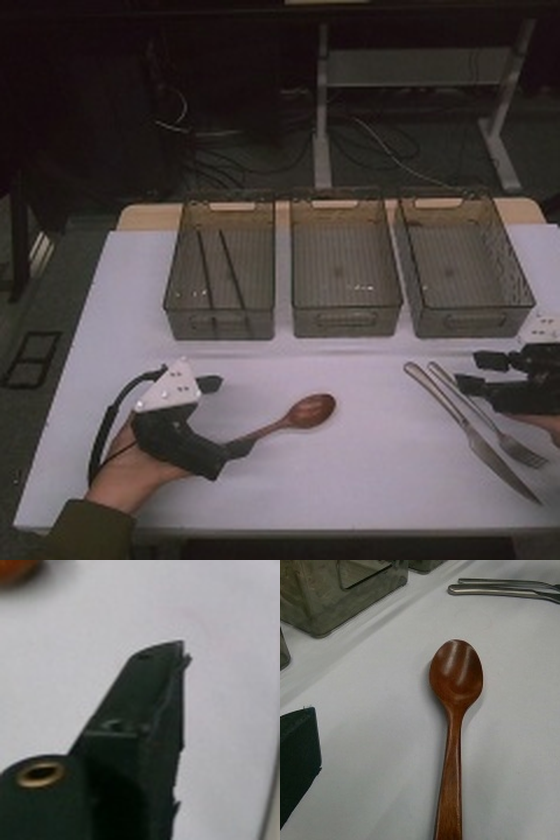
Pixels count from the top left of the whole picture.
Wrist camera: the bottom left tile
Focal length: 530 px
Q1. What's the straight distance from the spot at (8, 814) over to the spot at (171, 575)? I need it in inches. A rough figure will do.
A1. 7 inches

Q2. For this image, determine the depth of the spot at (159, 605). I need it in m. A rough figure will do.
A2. 0.23 metres

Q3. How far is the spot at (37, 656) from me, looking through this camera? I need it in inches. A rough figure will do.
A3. 9 inches

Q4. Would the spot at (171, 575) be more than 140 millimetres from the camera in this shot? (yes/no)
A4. yes

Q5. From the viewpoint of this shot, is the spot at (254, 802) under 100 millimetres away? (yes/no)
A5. no

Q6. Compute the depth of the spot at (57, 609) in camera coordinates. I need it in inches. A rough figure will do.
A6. 10 inches

